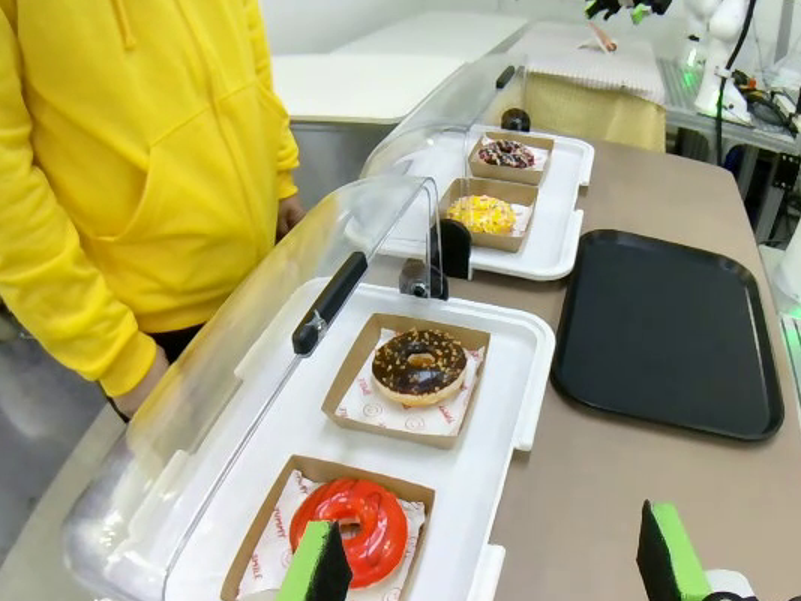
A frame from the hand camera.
Prompt: Looking at this photo, is the chocolate-glazed donut at 422,364 or the red donut at 357,502 farther from where the picture was taken?
Response: chocolate-glazed donut

Prompt: which is deeper the white display tray at 548,255 or the black tray at 662,339
Response: white display tray

Prompt: Determine the physical width of the chocolate-glazed donut at 422,364. (Unit: m) Round it. Leave out the unit.
Response: 0.09

